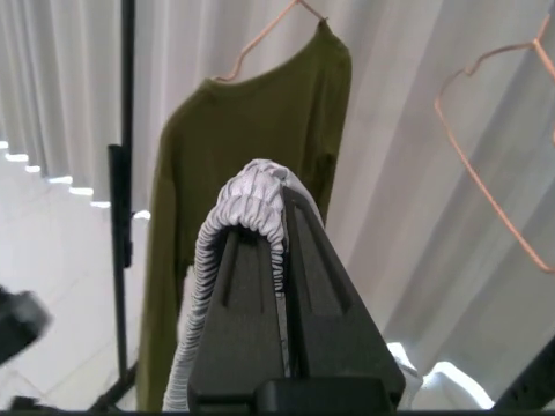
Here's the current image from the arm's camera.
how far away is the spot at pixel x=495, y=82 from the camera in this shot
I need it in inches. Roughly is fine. About 38 inches.
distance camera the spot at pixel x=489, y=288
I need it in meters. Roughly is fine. About 1.17 meters.
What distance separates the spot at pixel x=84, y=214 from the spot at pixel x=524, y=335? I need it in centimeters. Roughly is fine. About 171 centimeters.
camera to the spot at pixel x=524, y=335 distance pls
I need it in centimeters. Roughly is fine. About 118 centimeters.
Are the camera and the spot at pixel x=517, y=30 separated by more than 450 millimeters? Yes.
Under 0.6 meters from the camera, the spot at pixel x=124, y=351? No.
